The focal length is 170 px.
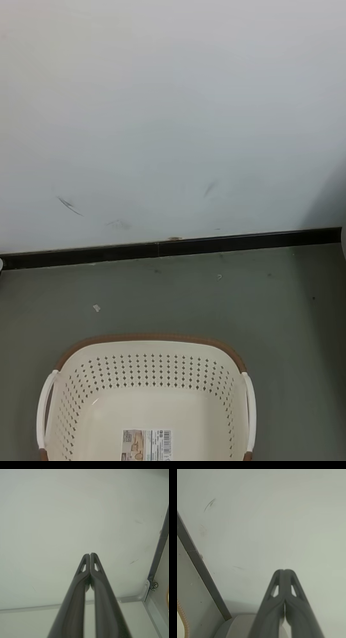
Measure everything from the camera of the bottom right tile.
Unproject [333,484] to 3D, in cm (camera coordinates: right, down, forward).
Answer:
(18.0, -17.3, 40.7)

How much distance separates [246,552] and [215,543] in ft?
0.349

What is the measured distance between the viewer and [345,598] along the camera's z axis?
577 mm

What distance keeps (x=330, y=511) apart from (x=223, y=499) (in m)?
0.304

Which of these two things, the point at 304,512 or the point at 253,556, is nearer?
the point at 304,512

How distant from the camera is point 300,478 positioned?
0.425 metres

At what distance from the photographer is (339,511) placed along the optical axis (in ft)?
1.422

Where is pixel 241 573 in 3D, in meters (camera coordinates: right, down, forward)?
(-0.069, 0.074, 0.639)

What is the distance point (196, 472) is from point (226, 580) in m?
0.377

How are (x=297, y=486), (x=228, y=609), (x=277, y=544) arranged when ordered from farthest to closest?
(x=228, y=609) > (x=277, y=544) > (x=297, y=486)

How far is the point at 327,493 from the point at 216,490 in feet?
1.014

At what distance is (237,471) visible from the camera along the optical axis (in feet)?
1.524

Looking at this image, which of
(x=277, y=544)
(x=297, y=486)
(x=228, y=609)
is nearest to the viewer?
(x=297, y=486)

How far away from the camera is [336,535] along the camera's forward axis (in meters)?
0.468

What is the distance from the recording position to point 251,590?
2.202ft

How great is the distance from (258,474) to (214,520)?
0.201 meters

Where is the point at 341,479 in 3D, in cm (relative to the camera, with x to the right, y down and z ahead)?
(19.5, -18.3, 39.7)

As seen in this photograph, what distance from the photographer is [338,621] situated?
25.35 inches

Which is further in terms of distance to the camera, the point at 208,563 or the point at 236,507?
the point at 208,563

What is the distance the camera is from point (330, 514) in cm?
44.6

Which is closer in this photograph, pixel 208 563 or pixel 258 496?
pixel 258 496

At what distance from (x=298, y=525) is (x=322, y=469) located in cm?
15.9

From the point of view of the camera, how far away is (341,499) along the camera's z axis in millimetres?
418
